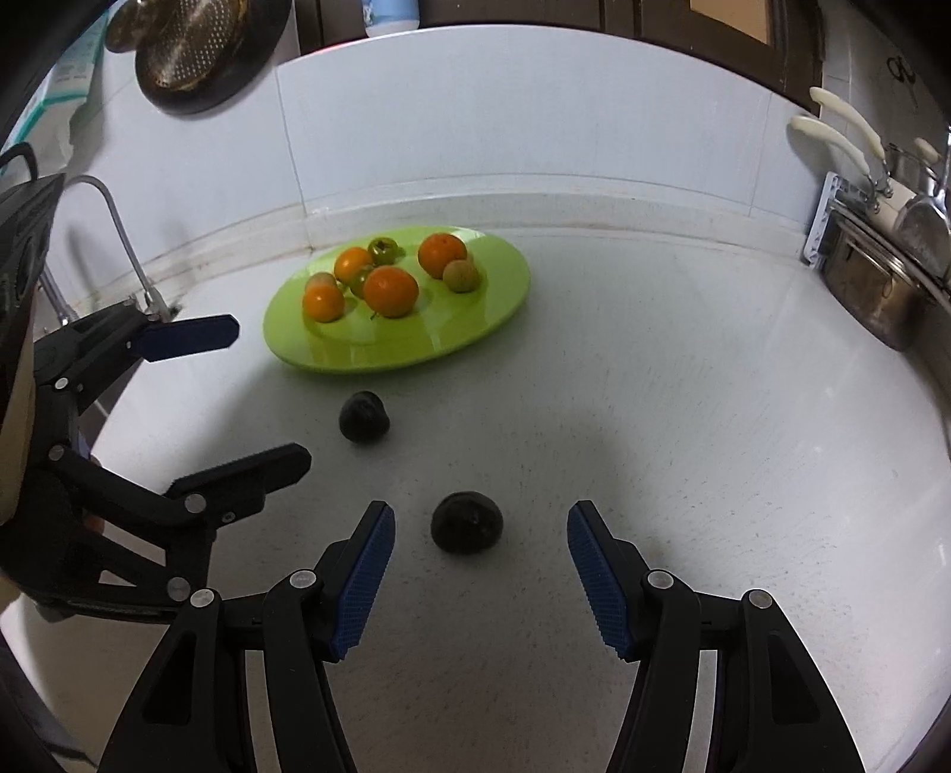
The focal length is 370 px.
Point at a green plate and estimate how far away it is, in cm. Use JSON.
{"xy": [447, 320], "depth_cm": 25.1}
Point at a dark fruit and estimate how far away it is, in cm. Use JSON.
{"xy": [467, 519], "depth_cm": 13.9}
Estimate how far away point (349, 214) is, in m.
0.359
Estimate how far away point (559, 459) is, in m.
0.183
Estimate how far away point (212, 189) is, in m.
0.306
